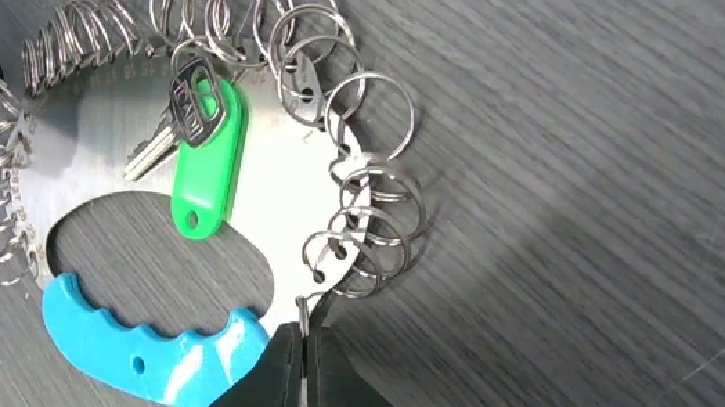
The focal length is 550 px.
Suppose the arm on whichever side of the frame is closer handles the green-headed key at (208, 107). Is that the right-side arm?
no
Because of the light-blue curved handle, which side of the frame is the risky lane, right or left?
left
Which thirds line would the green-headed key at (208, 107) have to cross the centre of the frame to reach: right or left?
right
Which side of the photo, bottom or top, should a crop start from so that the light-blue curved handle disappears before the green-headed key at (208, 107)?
bottom
